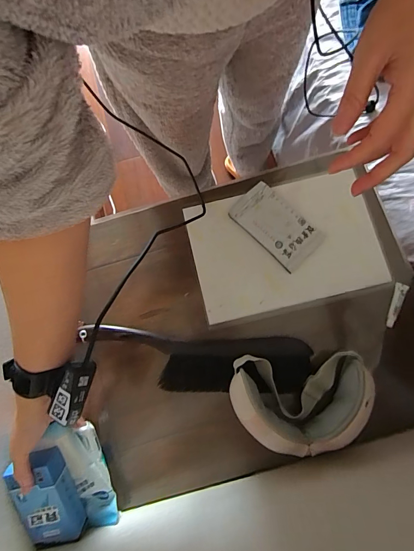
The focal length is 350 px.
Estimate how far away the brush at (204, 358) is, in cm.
53.1
